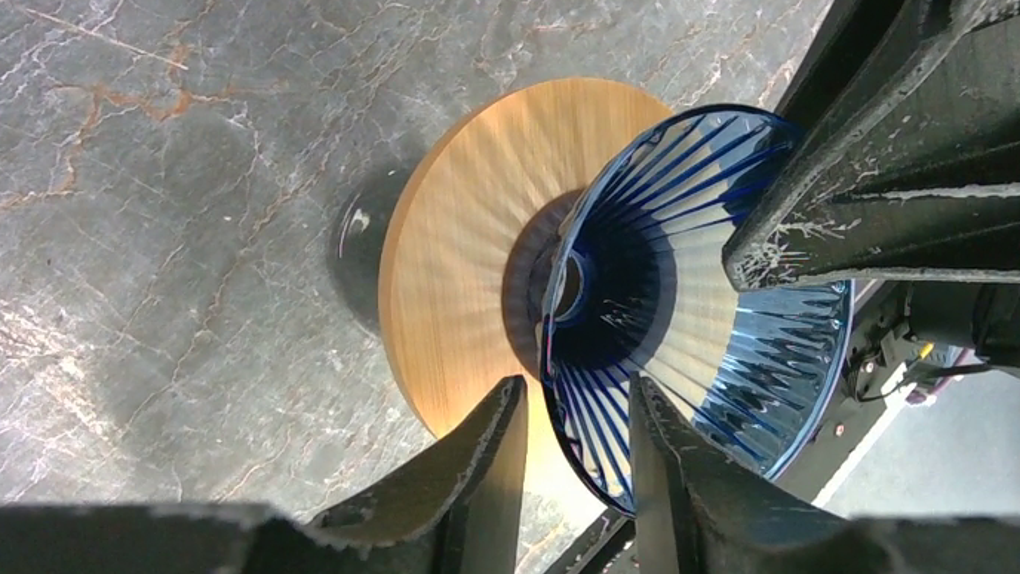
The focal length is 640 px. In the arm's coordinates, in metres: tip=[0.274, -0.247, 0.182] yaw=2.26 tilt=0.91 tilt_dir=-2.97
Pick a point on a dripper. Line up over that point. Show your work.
Dripper: pixel (687, 337)
Going straight down, the gripper lands at: (520, 366)
Gap right in the image ≈ 0.055 m
Gap up in the image ≈ 0.004 m
Image right, in the arm's axes = (cos(yaw), sin(yaw)) = (cos(2.26), sin(2.26)) = (-0.636, 0.772)
Image up, in the arm's axes = (-sin(yaw), cos(yaw)) = (-0.772, -0.636)
Move = gap right · image right + gap up · image up = 0.055 · (-0.636, 0.772) + 0.004 · (-0.772, -0.636) = (-0.038, 0.040) m
New position = tip + move = (0.274, -0.247) + (-0.038, 0.040) = (0.236, -0.207) m
Distance to move = √((-0.038)² + 0.040²) = 0.055 m
Already lined up (within 0.02 m)? 0.055 ≥ 0.02, so no
